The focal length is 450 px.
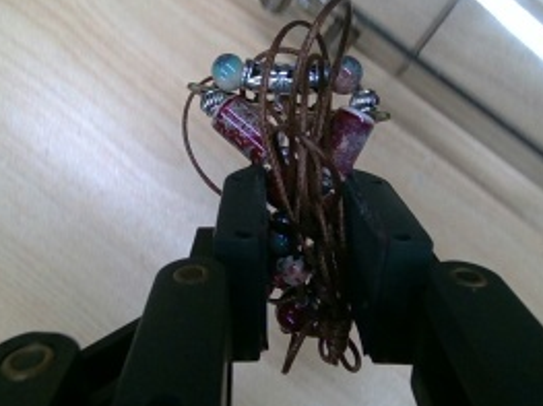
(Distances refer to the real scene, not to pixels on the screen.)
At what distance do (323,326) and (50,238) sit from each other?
131 mm

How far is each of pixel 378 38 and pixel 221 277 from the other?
121 mm

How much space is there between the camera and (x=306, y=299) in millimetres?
90

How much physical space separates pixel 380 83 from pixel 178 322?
0.129 m

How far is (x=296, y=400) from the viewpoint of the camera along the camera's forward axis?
6.98 inches

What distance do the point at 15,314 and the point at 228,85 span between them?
0.150 meters

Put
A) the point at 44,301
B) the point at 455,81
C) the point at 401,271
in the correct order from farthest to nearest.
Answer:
1. the point at 44,301
2. the point at 455,81
3. the point at 401,271

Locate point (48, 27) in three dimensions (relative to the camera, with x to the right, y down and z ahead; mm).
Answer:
(-86, -67, 168)

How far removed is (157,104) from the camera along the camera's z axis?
16.8 cm

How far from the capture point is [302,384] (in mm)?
176

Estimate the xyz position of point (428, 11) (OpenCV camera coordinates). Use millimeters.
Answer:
(56, -68, 158)

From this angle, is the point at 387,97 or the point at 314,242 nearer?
the point at 314,242

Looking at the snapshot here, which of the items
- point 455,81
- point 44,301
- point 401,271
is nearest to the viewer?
point 401,271

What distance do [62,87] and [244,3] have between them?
77 mm

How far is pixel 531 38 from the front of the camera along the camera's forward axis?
0.513ft

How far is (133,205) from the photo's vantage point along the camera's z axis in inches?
6.82

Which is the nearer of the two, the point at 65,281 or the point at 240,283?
the point at 240,283

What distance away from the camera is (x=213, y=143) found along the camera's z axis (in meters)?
0.169

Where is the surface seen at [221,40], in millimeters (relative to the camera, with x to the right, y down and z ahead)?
(-18, -60, 164)

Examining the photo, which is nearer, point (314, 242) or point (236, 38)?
point (314, 242)

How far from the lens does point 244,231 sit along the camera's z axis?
0.244 feet

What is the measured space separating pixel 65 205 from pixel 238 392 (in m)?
0.101

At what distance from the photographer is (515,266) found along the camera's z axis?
0.545 ft
